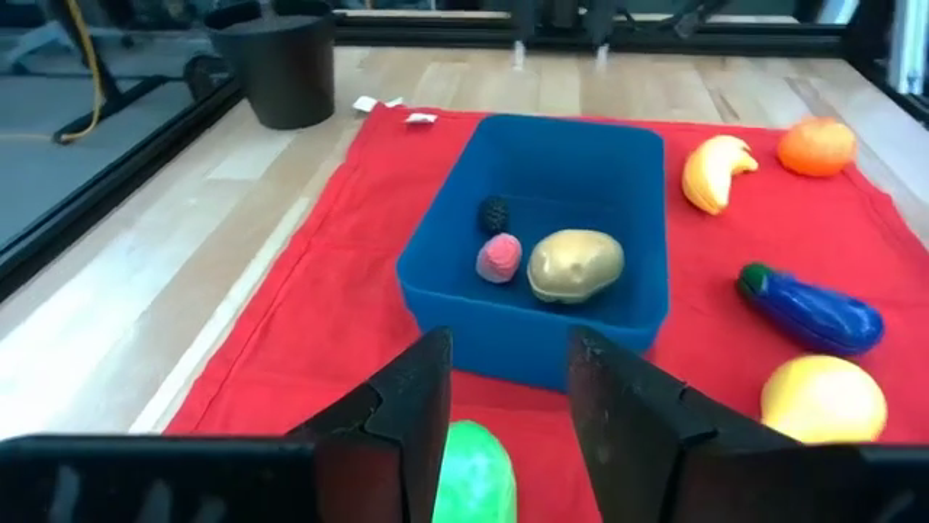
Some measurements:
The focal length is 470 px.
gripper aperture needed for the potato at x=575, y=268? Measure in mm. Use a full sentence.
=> In reality, the potato at x=575, y=268 is 55 mm wide.
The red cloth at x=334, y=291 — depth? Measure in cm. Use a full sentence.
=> The red cloth at x=334, y=291 appears at a camera distance of 30.3 cm.
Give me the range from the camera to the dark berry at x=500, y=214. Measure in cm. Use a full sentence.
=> The dark berry at x=500, y=214 is at a depth of 33.4 cm.
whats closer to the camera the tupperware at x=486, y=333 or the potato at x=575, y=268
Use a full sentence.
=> Out of the tupperware at x=486, y=333 and the potato at x=575, y=268, closest to the camera is the tupperware.
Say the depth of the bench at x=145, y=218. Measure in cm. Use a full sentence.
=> From the lens, the bench at x=145, y=218 is about 36.9 cm away.
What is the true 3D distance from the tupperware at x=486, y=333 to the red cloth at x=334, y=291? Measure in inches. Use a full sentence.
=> The red cloth at x=334, y=291 lies at a distance from the tupperware at x=486, y=333 of about 5.0 in.
